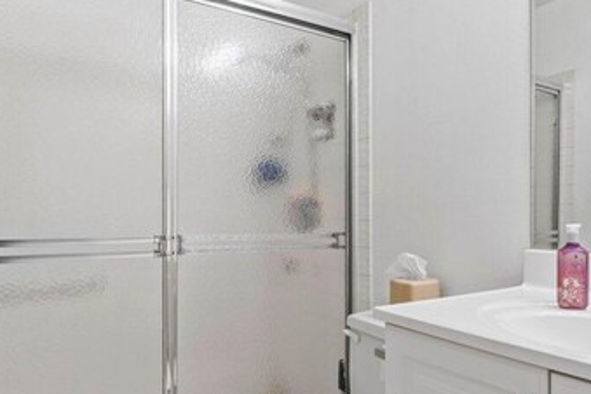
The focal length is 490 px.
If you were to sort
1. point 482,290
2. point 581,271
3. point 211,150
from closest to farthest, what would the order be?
1. point 581,271
2. point 482,290
3. point 211,150

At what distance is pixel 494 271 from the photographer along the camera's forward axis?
137 cm

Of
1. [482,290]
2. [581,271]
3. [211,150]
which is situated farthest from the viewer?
[211,150]

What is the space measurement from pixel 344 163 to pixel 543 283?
999mm

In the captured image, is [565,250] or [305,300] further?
[305,300]

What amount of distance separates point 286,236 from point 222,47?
0.72 metres

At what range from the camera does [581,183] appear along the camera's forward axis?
119 cm

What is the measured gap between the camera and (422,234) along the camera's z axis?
64.7 inches

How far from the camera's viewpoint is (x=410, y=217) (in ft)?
5.60

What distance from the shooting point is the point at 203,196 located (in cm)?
173

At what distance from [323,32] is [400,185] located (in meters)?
0.73

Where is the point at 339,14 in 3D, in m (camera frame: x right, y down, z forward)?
(0.20, -0.78, 2.13)

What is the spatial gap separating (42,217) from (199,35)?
2.55 feet

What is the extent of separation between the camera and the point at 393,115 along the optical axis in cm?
181

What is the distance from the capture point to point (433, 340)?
2.94 feet

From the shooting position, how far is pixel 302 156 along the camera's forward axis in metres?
1.94

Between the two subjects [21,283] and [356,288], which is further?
[356,288]

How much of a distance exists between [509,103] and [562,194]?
0.30m

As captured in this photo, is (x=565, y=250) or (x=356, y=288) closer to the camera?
(x=565, y=250)

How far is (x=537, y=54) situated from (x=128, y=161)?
1.26 metres

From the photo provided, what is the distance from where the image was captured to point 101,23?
1.61 meters

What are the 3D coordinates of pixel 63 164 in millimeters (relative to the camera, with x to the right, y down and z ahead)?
(-667, -89, 1522)

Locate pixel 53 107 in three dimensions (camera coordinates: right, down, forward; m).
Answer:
(-0.69, -0.26, 1.52)
